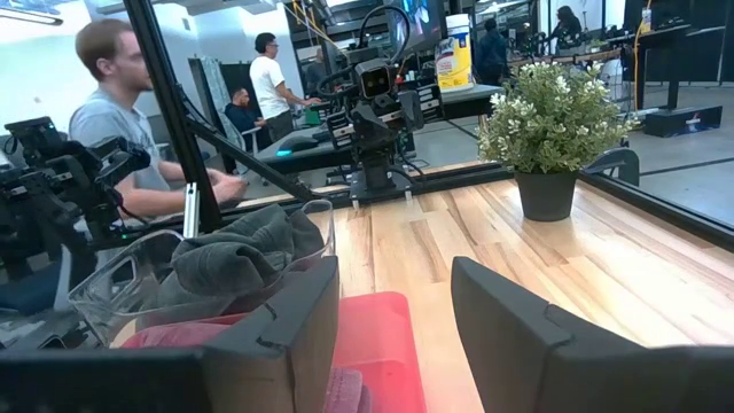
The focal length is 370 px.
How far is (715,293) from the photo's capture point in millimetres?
368

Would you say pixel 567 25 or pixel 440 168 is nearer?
pixel 440 168

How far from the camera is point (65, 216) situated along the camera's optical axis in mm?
669

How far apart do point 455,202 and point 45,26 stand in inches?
225.97

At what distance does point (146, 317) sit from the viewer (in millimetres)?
351

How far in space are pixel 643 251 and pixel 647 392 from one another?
1.624 feet

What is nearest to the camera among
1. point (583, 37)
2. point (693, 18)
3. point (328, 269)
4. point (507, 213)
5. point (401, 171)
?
point (328, 269)

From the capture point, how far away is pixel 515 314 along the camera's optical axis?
0.232 ft

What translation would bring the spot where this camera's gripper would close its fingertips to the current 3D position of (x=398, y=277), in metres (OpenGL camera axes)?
(0.036, -0.071, -0.375)

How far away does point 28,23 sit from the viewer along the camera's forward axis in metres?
4.224

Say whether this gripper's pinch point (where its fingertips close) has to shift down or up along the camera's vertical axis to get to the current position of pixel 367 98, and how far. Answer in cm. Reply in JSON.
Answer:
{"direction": "up", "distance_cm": 19.3}

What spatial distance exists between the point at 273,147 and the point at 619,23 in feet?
15.738

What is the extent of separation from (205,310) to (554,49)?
5497 mm

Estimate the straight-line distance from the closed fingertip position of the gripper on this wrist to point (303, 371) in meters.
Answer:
0.051

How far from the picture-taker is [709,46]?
13.048 feet

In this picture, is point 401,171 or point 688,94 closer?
point 401,171

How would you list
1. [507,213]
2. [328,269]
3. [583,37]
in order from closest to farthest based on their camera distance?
[328,269]
[507,213]
[583,37]

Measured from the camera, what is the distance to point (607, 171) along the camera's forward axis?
64.1 cm

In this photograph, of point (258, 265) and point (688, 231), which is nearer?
point (258, 265)

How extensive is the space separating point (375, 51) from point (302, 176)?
1.896 ft

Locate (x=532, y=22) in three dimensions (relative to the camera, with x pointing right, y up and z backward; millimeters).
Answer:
(2149, 2355, -4649)

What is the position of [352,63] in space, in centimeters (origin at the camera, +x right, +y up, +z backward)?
(-1.7, 23.6, -60.2)

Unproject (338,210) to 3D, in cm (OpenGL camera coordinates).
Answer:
(-4.9, -0.4, -75.5)

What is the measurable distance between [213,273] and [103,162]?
68.9 cm

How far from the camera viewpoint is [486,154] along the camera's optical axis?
0.521 m

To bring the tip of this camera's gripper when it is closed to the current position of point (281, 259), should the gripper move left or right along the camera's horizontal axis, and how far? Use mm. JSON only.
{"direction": "left", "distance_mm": 98}

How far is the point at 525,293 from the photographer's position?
7.9cm
